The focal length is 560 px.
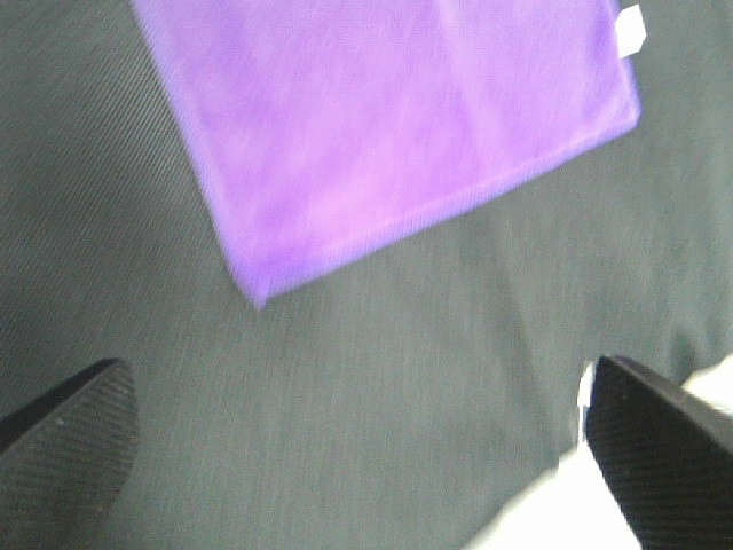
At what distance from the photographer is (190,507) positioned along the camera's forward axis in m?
0.226

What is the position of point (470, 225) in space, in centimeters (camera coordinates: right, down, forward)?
(5.9, -1.4, 31.6)

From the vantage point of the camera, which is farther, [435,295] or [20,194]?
[435,295]

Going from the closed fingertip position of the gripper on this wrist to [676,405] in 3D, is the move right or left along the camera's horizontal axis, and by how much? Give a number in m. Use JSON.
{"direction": "right", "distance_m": 0.052}

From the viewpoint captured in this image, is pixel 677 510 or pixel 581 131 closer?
pixel 677 510

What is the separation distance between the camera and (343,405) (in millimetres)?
259

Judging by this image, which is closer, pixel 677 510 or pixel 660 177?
pixel 677 510

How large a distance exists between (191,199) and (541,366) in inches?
9.02

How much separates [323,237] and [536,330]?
157 mm

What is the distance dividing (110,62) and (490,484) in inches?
10.56

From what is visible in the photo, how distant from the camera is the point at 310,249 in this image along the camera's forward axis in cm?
26.4

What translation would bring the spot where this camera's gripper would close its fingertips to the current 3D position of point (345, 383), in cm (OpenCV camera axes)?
(-0.9, 3.0, 14.0)

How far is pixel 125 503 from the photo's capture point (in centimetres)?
21.9

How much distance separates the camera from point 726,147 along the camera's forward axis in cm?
45.1

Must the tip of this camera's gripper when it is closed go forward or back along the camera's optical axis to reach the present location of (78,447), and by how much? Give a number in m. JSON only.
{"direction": "back", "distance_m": 0.024}

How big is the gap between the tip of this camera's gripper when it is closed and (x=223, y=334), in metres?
0.129

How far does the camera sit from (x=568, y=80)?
361mm

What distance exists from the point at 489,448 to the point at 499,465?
0.014 meters

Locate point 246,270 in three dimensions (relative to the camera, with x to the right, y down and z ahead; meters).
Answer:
(-0.052, 0.009, 0.248)

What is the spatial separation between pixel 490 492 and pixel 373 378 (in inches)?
3.80

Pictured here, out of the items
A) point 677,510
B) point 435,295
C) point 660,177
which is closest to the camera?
point 677,510

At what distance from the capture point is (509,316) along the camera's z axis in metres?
0.333

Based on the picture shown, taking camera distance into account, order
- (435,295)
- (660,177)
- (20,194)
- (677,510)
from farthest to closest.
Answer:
1. (660,177)
2. (435,295)
3. (20,194)
4. (677,510)

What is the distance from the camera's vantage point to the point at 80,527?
98 mm

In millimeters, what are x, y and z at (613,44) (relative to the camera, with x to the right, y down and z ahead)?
(166, -137, 380)

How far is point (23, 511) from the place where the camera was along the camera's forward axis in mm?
82
